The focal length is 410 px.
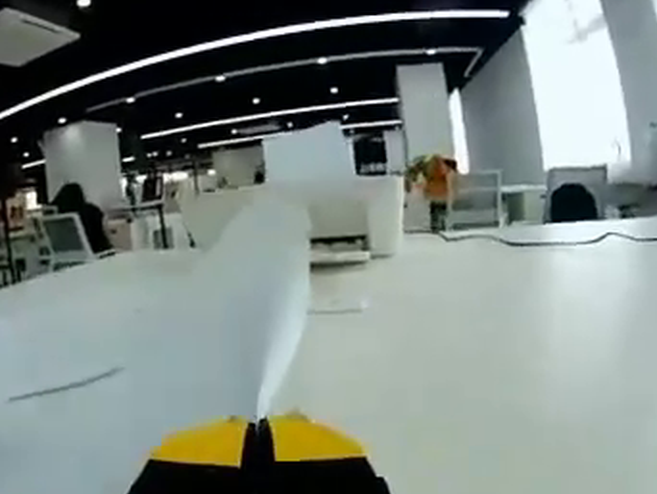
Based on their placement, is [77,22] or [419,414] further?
[77,22]

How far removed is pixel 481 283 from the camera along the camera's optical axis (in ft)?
1.659

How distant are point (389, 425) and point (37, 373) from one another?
0.978ft

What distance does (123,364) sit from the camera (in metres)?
0.315

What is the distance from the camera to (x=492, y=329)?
349 mm

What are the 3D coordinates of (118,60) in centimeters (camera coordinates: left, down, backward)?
(232.5, -216.0, -381.8)

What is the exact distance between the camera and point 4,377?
0.862 feet

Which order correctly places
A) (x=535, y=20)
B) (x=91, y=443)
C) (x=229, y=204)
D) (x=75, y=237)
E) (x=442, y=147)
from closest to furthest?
(x=91, y=443), (x=229, y=204), (x=75, y=237), (x=535, y=20), (x=442, y=147)

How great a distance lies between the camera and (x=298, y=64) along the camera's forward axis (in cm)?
505.6

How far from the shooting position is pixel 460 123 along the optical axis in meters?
6.122

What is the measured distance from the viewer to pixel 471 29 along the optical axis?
4517 millimetres

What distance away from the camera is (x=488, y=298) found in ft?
1.451

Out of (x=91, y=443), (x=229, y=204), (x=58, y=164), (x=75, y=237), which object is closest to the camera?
(x=91, y=443)

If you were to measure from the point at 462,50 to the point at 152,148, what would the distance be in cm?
456.6

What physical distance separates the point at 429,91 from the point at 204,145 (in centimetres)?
325.2

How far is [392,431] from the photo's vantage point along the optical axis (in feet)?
0.700

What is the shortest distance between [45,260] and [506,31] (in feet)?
19.309

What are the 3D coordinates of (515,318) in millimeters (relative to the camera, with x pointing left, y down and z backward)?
(-189, 70, -371)

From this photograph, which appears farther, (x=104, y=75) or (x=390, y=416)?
(x=104, y=75)

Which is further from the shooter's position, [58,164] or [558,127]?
[58,164]

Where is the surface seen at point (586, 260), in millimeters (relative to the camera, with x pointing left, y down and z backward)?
(-421, 24, -557)

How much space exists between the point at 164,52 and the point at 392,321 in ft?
14.612

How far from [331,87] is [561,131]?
3373 millimetres
